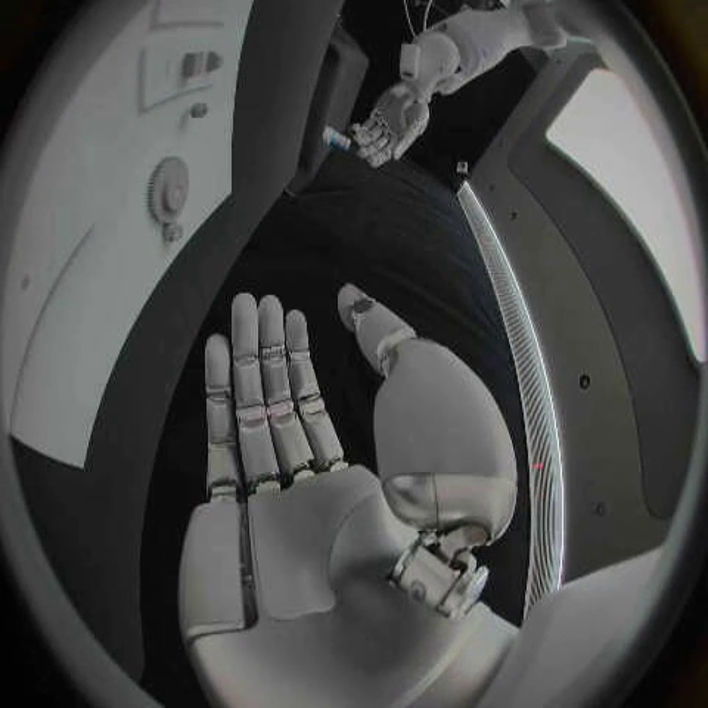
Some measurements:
the lit strip located at <509, 311> distance from viewpoint: 1.31 m
point <413, 244> range from camera: 1.28 m
point <522, 348> distance to camera: 1.15 m
viewer distance to point <490, 183>: 1.67 m
point <394, 266> camera distance: 1.10 m
